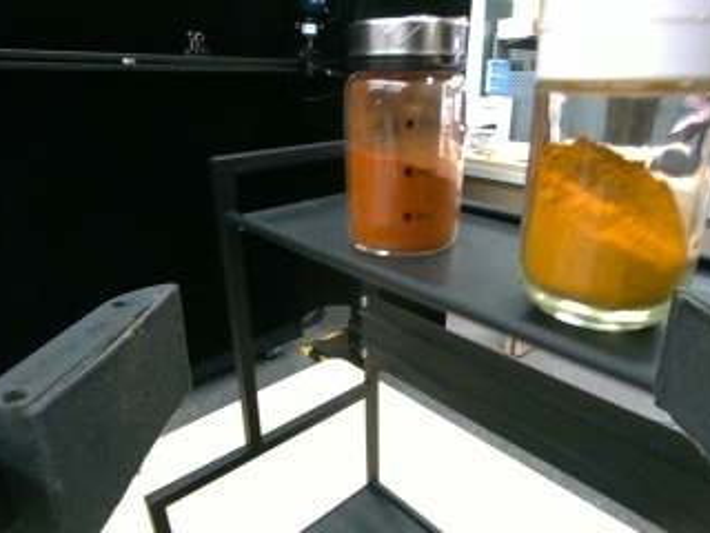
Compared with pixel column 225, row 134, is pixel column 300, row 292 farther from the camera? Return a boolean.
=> true
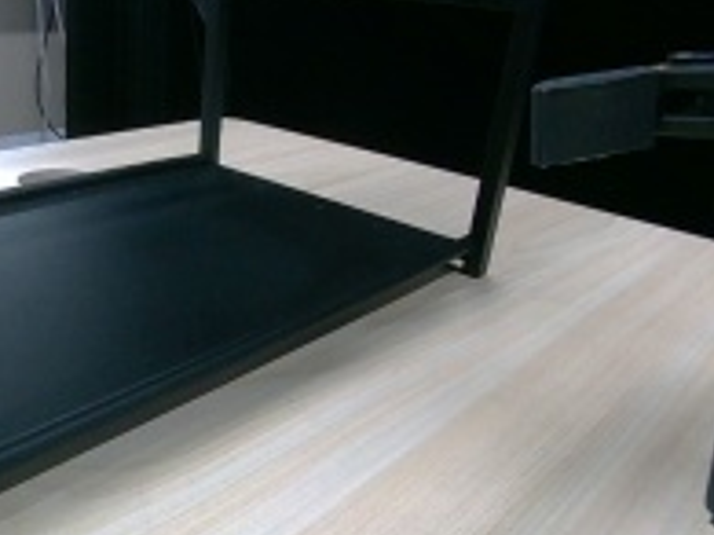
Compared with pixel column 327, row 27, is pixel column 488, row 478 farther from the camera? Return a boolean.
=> false
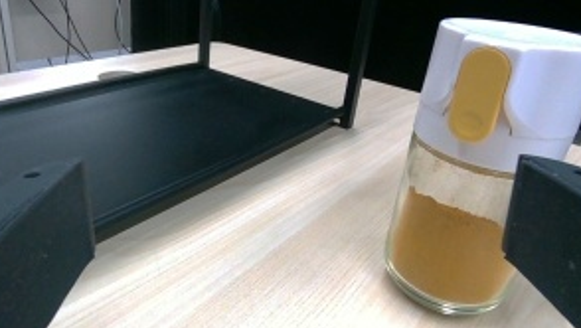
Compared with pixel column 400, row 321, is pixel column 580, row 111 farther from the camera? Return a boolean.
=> false
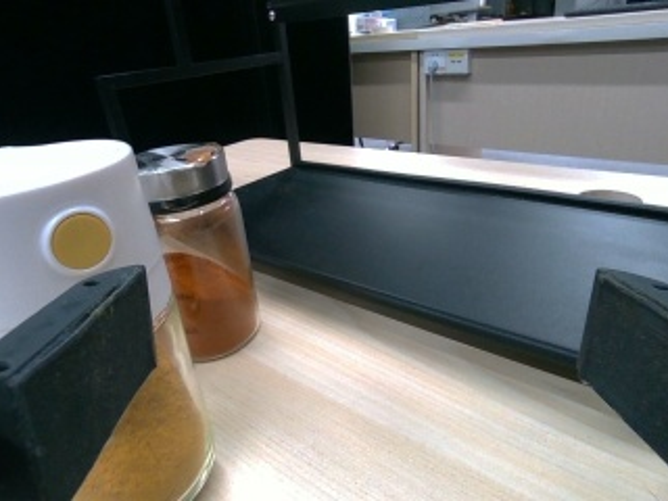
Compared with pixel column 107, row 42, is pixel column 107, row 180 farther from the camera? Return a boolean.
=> false
